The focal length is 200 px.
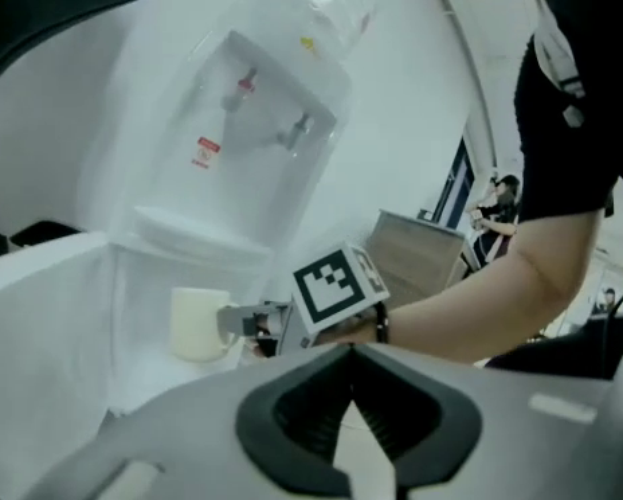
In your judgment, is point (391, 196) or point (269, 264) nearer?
point (269, 264)

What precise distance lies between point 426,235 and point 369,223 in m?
0.428

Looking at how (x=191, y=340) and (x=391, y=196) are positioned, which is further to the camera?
(x=391, y=196)

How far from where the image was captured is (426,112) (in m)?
1.163

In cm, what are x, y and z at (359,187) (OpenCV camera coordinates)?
(24.9, -33.4, 102.2)

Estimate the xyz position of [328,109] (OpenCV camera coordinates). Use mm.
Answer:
(25, -257, 324)

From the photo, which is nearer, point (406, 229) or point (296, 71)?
point (296, 71)

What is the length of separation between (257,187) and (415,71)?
149.7cm

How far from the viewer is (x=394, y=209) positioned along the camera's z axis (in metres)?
1.263

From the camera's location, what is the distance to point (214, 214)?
30.6 cm

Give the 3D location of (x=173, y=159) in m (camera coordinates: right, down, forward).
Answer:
(-0.192, -0.121, 0.242)

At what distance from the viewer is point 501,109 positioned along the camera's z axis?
1558mm

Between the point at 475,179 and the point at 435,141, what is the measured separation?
8.122 feet

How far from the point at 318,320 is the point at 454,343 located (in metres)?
0.143

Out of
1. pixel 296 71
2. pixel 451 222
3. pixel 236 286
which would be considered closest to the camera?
pixel 296 71

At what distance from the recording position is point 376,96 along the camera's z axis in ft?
2.904

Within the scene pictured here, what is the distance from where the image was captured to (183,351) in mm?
232

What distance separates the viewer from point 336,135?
0.358 metres

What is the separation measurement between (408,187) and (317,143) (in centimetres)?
119.2

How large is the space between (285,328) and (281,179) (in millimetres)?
254

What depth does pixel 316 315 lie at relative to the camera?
170 mm

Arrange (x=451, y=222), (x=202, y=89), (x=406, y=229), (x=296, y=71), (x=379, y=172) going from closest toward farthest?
1. (x=202, y=89)
2. (x=296, y=71)
3. (x=406, y=229)
4. (x=379, y=172)
5. (x=451, y=222)

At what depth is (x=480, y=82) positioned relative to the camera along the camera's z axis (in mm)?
1308
